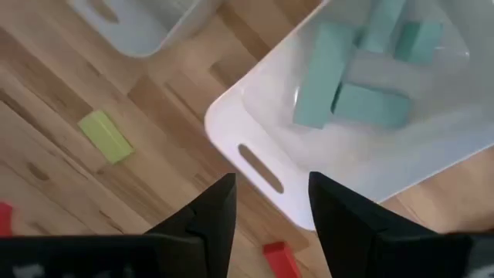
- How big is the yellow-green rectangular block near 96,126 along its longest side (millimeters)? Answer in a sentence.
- A ruler laid along the yellow-green rectangular block near 96,126 would read about 61 mm.
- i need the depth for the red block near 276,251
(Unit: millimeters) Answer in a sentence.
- The red block near 276,251 sits 322 mm from the camera.
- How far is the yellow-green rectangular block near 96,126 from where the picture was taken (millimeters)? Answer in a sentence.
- In camera coordinates, the yellow-green rectangular block near 96,126 has a depth of 283 mm.
